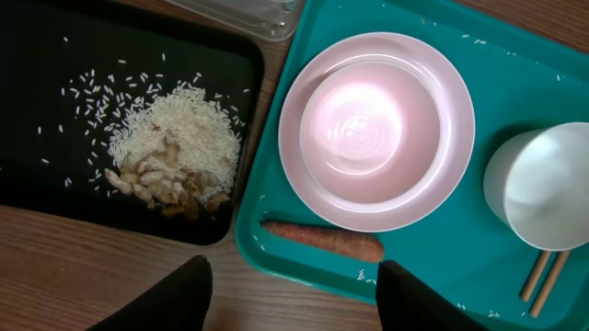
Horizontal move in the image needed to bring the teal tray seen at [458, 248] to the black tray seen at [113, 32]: left.
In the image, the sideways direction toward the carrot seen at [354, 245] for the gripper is right.
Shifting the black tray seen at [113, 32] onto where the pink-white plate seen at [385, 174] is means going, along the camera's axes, 255 millimetres right, 130 millimetres down and 24 millimetres forward.
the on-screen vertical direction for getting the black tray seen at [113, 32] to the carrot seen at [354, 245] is down
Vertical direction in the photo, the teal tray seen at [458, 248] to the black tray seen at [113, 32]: up.
